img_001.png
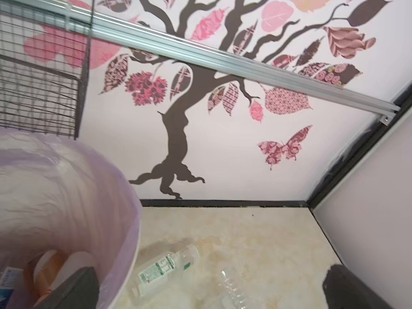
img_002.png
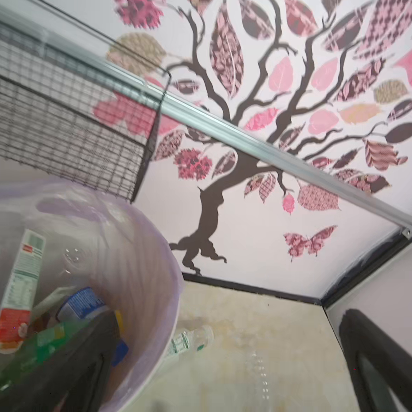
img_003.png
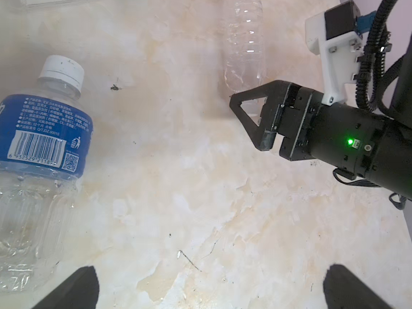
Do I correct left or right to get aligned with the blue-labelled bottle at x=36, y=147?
left

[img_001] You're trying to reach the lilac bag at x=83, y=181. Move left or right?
left

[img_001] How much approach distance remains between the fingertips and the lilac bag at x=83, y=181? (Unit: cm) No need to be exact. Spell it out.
twenty-four centimetres

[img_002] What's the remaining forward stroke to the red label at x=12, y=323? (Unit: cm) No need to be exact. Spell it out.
ten centimetres

